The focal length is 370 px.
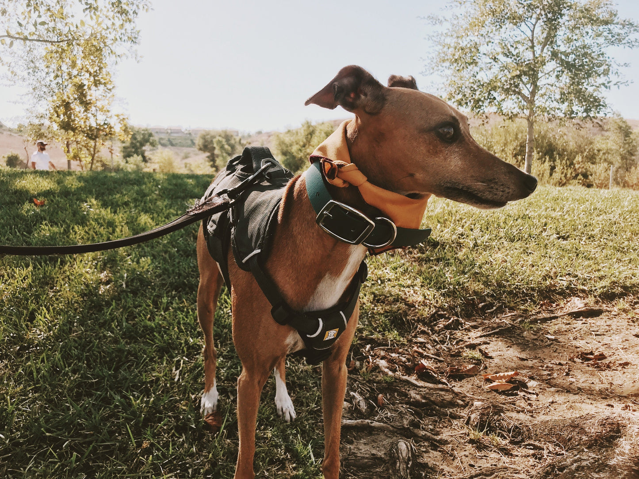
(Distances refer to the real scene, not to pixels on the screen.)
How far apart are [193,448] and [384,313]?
2.31m

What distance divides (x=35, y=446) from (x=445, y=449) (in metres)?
2.68

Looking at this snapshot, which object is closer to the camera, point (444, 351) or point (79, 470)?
point (79, 470)

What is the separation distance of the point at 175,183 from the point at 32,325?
6932mm

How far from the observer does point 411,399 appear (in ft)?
9.75

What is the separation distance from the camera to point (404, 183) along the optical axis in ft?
5.05

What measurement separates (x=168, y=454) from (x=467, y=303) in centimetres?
328

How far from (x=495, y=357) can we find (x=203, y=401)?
2.59 m

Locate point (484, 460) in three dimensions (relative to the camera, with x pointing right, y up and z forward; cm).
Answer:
(107, -144, 240)

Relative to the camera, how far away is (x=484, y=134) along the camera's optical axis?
78.4 feet

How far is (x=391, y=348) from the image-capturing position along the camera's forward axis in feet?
11.8

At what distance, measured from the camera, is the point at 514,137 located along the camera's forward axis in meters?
23.5

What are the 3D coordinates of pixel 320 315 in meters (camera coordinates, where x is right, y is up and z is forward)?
(0.01, -0.36, 1.76)

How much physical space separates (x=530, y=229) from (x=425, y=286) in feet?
8.18

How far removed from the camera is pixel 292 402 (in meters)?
2.91

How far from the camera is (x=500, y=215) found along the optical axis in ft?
20.4

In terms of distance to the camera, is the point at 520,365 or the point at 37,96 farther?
the point at 37,96

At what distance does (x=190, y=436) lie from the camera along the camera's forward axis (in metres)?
2.52

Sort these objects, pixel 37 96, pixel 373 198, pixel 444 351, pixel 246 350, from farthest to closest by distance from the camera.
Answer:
1. pixel 37 96
2. pixel 444 351
3. pixel 246 350
4. pixel 373 198

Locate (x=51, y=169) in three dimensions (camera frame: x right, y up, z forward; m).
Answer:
(-9.07, 2.38, 12.49)

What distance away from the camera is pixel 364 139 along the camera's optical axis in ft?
5.18

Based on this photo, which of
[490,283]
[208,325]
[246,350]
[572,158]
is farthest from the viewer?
[572,158]
